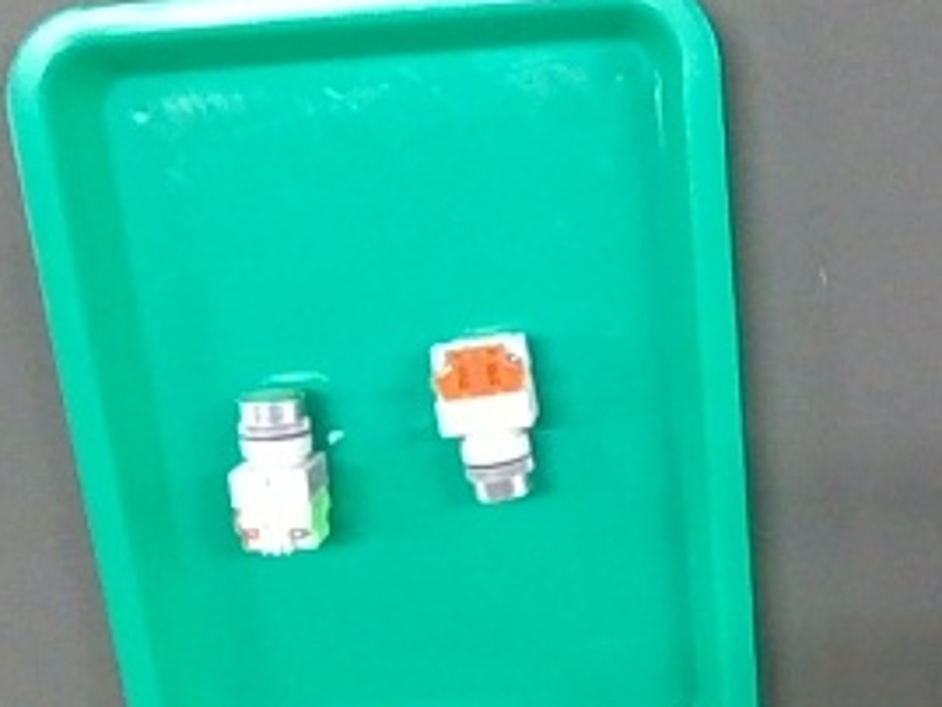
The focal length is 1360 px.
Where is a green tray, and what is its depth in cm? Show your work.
Location: (285, 187)
Edge pixels: (70, 424), (737, 373)
Span in the image = sqrt((737 - 70)^2 + (424 - 373)^2) = 669 px
Actual span ≈ 26.3 cm
Distance = focal length * actual span / span in the image = 1360 * 26.3 / 669 = 53.5 cm
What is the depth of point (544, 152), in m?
0.529
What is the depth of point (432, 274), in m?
0.543
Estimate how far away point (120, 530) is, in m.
0.544
